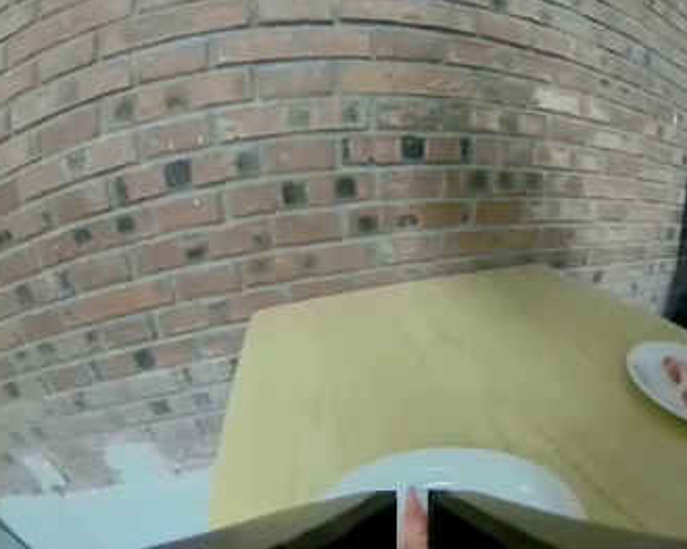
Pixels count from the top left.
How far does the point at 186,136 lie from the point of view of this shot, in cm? approx. 47.9 centimetres
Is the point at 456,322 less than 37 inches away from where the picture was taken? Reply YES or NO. YES
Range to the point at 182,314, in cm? approx. 55.6 centimetres
